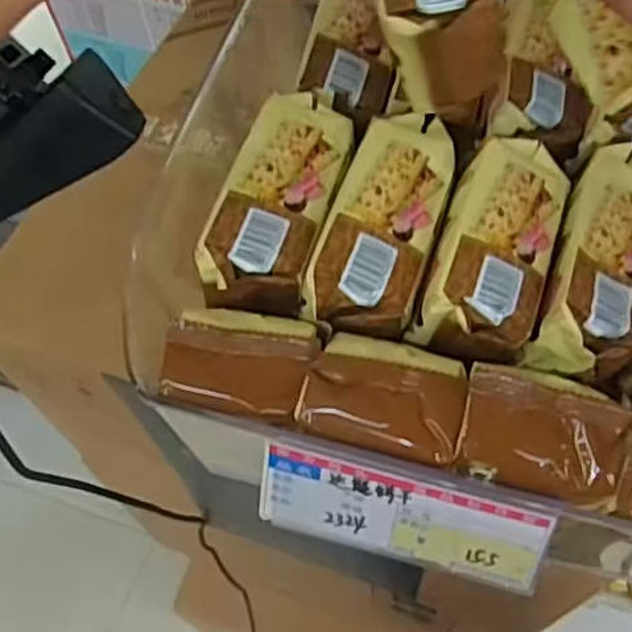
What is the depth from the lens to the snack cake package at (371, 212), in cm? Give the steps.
Edge pixels: (417, 115), (347, 333)
Real span across the view: about 9.4 cm
Span in the image = sqrt((417 - 347)^2 + (333 - 115)^2) = 229 px
Focal length: about 740 px
Depth = focal length * real span / span in the image = 740 * 9.4 / 229 = 30.4 cm
